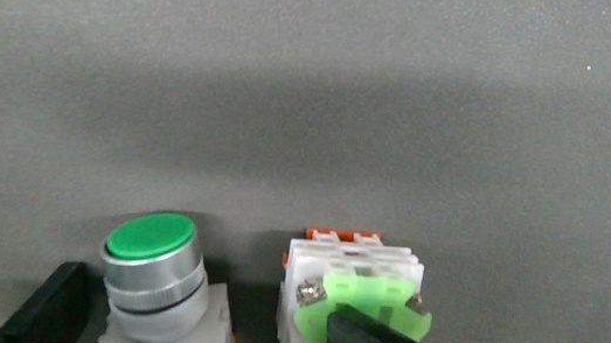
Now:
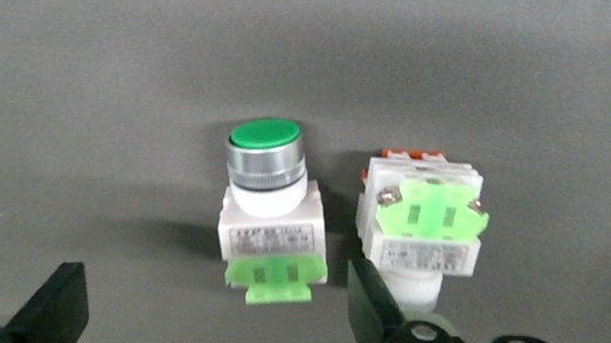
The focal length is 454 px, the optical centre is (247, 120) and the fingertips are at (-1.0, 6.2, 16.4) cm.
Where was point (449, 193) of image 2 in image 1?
[383, 287]
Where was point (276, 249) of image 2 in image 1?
out of view
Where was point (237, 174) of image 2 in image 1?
[115, 293]
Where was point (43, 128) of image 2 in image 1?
out of view
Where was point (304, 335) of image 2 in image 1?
out of view
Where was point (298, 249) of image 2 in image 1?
out of view
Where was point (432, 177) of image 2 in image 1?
[364, 267]
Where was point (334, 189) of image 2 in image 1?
[251, 278]
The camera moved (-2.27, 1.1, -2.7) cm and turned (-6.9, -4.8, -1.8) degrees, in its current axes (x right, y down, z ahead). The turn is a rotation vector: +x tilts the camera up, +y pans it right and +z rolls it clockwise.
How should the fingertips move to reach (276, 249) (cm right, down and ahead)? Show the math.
Match in image 1: out of view, so can't triangulate
Depth ≈ 15.8 cm
Right of the camera = (x − centre x) × depth / focal length = (276 − 247) × 15.8 / 454 = 1.0 cm
Down from the camera = (y − centre y) × depth / focal length = (249 − 120) × 15.8 / 454 = 4.5 cm
From the fingertips = (right, down, depth) − fingertips = (1.0, 4.5, 15.8) − (-1.0, 6.2, 16.4) = (2.0, -1.7, -0.6) cm
Would the fingertips close on that exact spot? maybe
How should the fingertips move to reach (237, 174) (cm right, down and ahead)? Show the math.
Match in image 1: (115, 293)
Lens distortion: small
Without the rotation = (115, 293) rotated by (6.9, 4.8, 1.8) degrees = (155, 227)
Disparity in x = 155 − 237 = -82 px
Pixels from centre = 155 − 247 = -92 px
Depth = (focal length × move right − pixels from centre × move ahead) / disparity = (454 × (-2.27) − (-92) × (-2.7)) / (-82) = (-1030.58 − 248.4) / (-82) = -1278.98 / (-82) = 15.6 cm
Right of the camera = (x − centre x) × depth / focal length = (237 − 247) × 15.6 / 454 = -0.3 cm
Down from the camera = (y − centre y) × depth / focal length = (174 − 120) × 15.6 / 454 = 1.9 cm
From the fingertips = (right, down, depth) − fingertips = (-0.3, 1.9, 15.6) − (-1.0, 6.2, 16.4) = (0.7, -4.3, -0.8) cm
Would the fingertips close on that exact spot? no
